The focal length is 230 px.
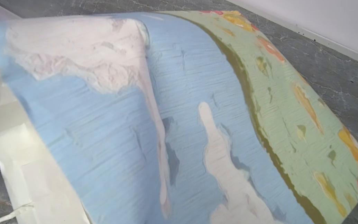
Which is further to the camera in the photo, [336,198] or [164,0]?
[164,0]

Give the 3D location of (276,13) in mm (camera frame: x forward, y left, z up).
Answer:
(456, -174, 166)

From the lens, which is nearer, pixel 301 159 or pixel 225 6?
pixel 301 159

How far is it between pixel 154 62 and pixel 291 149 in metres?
0.101

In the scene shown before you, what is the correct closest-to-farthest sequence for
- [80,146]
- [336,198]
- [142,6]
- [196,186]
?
1. [80,146]
2. [196,186]
3. [336,198]
4. [142,6]

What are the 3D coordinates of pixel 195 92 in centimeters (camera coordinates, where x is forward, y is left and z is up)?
(14.2, -0.9, 1.1)

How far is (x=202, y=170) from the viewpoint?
128 millimetres

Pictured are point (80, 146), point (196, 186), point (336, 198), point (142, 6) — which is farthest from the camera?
point (142, 6)

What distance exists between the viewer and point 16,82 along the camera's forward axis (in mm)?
86

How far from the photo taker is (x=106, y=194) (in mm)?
79

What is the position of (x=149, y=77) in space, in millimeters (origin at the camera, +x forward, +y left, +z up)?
(125, 17, 17)

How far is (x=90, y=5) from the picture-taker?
1.312 ft

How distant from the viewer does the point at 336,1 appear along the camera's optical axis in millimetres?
417

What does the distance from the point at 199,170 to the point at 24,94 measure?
0.090 metres

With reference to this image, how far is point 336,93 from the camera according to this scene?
1.302 feet

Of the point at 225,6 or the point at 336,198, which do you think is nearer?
the point at 336,198

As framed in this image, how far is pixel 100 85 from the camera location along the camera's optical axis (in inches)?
3.95

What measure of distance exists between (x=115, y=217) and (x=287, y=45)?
426 mm

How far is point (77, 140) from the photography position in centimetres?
8.5

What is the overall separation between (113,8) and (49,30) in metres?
0.331

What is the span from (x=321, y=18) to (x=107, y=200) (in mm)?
487

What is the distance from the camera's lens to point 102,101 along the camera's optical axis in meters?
0.097

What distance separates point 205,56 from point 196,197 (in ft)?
0.264
